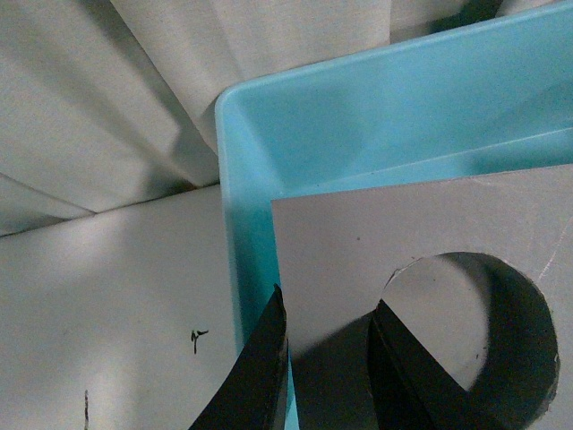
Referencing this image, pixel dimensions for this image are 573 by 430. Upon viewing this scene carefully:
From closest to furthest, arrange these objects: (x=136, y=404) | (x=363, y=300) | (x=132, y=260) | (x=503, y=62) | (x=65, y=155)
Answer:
1. (x=363, y=300)
2. (x=503, y=62)
3. (x=65, y=155)
4. (x=136, y=404)
5. (x=132, y=260)

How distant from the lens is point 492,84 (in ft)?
0.649

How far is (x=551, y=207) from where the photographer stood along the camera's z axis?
0.299 feet

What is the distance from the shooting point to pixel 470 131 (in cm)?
23.4

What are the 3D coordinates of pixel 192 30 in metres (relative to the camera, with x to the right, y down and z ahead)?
(-0.037, -0.073, 0.138)

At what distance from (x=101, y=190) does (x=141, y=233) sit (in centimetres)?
4.5

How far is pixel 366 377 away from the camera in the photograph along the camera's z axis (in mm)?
85

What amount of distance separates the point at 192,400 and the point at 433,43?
0.243 meters

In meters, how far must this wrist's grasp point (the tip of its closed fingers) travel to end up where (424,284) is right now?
0.031

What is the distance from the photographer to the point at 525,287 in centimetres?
9.3

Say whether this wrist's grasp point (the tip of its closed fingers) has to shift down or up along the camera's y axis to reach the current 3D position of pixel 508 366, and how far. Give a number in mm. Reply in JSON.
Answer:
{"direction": "down", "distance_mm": 20}

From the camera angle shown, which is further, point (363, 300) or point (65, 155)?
point (65, 155)

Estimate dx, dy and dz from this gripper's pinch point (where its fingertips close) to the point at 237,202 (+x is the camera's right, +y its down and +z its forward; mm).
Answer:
(-31, -29, 58)

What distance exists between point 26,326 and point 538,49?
37.5 centimetres

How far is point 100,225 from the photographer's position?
291 millimetres

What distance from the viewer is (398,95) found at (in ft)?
0.638

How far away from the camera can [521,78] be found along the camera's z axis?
0.197 m

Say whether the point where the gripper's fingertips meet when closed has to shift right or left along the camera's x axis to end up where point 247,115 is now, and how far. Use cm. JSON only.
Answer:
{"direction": "left", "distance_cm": 2.9}

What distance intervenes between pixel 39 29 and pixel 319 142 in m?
0.144

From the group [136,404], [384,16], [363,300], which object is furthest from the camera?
[136,404]

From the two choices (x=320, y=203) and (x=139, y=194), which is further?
(x=139, y=194)

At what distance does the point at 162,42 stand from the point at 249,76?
0.045 m

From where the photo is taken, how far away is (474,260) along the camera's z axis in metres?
0.098

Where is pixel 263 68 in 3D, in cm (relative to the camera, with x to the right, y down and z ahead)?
(-1.1, -7.2, 17.0)

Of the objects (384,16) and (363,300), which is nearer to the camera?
(363,300)

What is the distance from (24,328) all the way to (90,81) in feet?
0.683

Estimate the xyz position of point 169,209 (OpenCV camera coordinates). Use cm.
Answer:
(-9.3, -0.9, 28.5)
